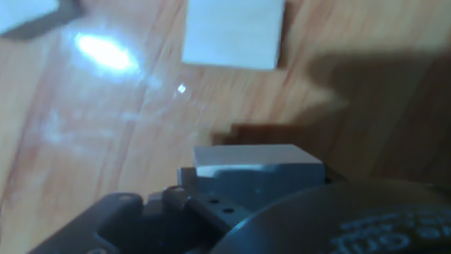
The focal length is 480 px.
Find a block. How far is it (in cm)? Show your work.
Pixel: (236, 2)
Edges: (187, 16), (281, 26)
Apparent span = sqrt((281 - 187)^2 + (26 - 16)^2) = 95 px
Real span: about 5.0 cm
Depth = focal length * real span / apparent span = 480 * 5.0 / 95 = 25.3 cm
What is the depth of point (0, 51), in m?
0.358
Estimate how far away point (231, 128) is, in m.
0.352
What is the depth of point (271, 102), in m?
0.350
